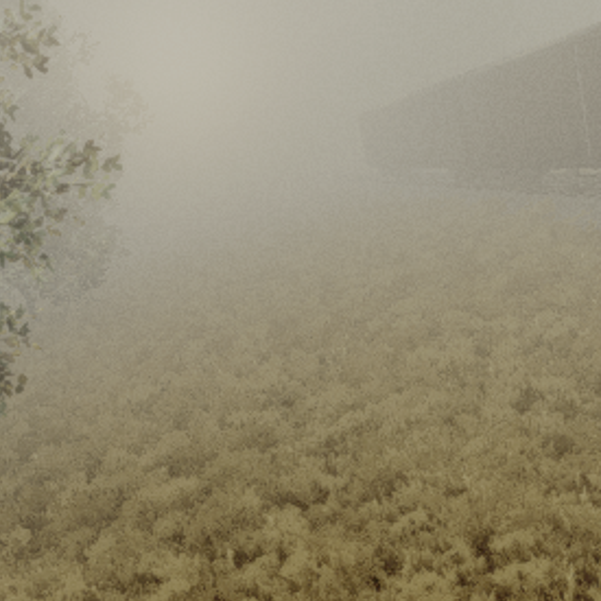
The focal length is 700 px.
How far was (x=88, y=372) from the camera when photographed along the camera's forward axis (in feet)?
62.6

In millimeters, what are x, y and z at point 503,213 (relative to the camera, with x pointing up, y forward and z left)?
(3094, 26767, -7370)

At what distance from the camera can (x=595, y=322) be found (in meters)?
12.9

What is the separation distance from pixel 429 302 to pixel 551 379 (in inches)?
243

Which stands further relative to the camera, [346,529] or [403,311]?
[403,311]

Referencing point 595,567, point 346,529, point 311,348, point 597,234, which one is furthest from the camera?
point 597,234

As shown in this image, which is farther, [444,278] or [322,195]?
[322,195]

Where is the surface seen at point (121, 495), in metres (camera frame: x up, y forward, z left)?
(-3.29, 11.33, 3.03)

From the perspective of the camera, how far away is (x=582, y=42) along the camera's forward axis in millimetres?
20744

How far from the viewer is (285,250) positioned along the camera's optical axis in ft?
106

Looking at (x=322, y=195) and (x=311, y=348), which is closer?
(x=311, y=348)

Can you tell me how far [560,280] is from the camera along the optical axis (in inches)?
641

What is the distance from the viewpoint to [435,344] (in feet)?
46.9

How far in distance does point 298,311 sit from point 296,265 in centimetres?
708

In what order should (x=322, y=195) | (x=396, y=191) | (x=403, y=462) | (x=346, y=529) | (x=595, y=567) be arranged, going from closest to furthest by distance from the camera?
(x=595, y=567), (x=346, y=529), (x=403, y=462), (x=396, y=191), (x=322, y=195)

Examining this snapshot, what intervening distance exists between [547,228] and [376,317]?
271 inches

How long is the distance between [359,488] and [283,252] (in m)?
23.6

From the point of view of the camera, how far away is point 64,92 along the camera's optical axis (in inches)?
1184

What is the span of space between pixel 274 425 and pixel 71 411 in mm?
6330

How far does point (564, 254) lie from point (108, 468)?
12682 mm

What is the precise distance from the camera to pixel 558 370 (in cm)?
1123
